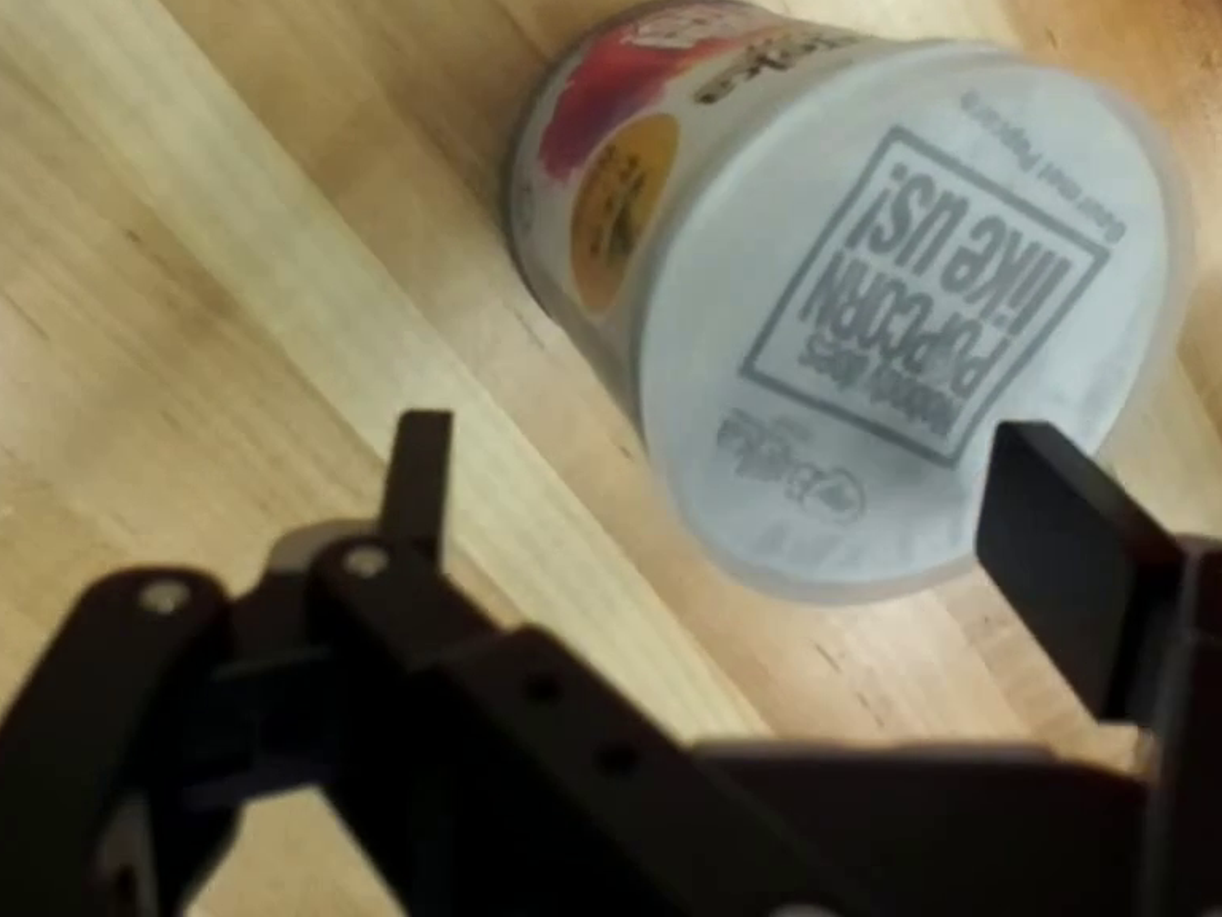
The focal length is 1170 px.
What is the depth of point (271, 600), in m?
0.12
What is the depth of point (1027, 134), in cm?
14.9
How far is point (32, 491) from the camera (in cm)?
23.3
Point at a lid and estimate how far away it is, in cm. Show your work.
Pixel: (928, 250)
Edges: (677, 505), (1129, 104)
Size in pixels = √((1129 − 677)² + (505 − 104)²) = 604 px
Real size ≈ 7.8 cm
Depth = focal length × real size ÷ size in pixels = 1170 × 7.8 ÷ 604 = 15.1 cm
